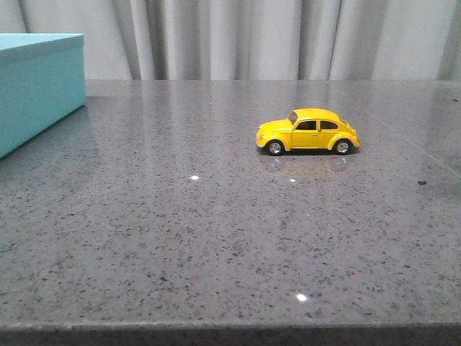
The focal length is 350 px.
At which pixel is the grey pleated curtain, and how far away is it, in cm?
(124, 40), 78.7 cm
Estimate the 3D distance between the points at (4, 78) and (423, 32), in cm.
76.4
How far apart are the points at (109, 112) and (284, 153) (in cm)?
53.1
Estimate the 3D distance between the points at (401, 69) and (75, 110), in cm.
66.8
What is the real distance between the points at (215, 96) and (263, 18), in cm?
18.8
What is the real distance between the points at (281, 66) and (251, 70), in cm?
8.3
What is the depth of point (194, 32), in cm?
78.6
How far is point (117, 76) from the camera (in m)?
0.745
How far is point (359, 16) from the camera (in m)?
0.714
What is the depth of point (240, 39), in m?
0.799
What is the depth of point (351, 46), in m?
0.732
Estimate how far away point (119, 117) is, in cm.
77.4
